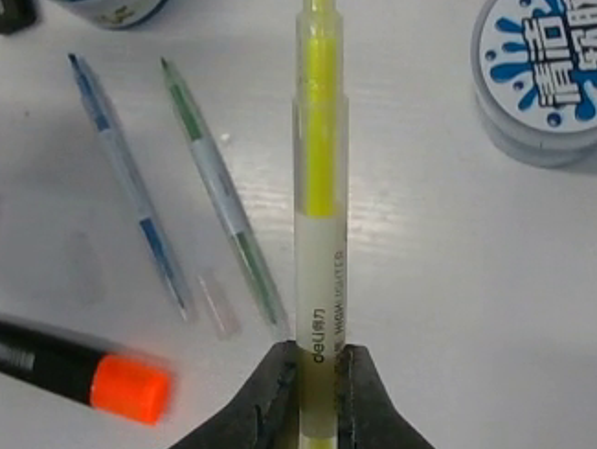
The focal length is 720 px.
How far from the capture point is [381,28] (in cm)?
33.0

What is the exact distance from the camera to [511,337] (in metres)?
0.307

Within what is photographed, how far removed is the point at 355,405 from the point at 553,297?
22.4 centimetres

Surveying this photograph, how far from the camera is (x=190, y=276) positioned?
0.350 metres

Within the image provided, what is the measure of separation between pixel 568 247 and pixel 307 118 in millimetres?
212

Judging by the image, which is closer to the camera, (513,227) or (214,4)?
(513,227)

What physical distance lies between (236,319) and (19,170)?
138 millimetres

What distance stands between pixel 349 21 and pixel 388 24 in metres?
0.018

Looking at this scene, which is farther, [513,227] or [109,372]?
[109,372]

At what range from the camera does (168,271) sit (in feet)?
1.147

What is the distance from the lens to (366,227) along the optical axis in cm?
32.7

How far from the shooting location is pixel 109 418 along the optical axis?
0.358 metres

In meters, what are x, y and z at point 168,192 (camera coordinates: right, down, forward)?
(-0.062, -0.015, 0.355)

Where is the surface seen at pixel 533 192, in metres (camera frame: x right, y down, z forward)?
(0.102, -0.014, 0.308)

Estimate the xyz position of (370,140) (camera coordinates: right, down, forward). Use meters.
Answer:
(0.033, -0.038, 0.329)

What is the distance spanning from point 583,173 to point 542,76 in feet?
0.250

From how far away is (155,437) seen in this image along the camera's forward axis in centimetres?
35.1

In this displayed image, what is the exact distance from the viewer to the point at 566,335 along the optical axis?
30.1cm

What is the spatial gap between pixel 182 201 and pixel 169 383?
0.088 m

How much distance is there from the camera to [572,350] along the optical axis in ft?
0.984

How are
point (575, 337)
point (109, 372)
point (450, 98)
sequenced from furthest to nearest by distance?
point (109, 372) → point (450, 98) → point (575, 337)

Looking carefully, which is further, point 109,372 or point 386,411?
point 109,372

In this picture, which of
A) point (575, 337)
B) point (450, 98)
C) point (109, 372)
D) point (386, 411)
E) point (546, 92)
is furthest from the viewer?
point (109, 372)
